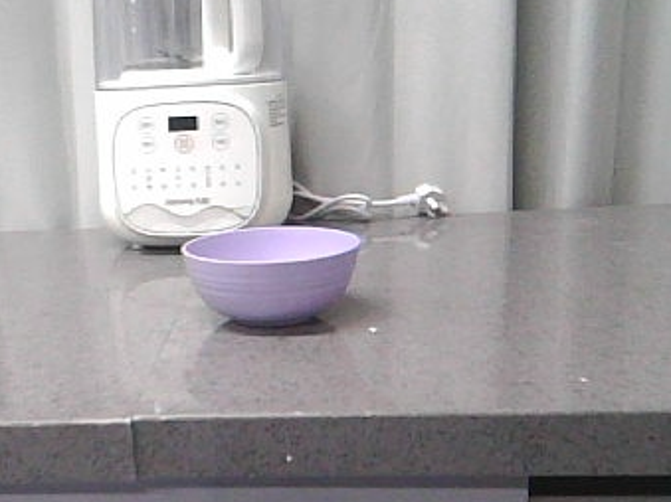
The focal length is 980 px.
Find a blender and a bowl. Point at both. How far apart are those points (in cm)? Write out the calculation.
Blender: at (185, 87), depth ~ 95.4 cm
Bowl: at (272, 277), depth ~ 67.7 cm
Offset across the image ~ 21.8 cm
Depth offset = 95.4 - 67.7 = 27.7 cm
Distance = sqrt(offset across the image**2 + depth offset**2) = sqrt(21.8**2 + 27.7**2) = 35.2 cm
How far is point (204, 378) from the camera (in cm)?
62.7
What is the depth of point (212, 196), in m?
0.97
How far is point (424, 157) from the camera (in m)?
1.13
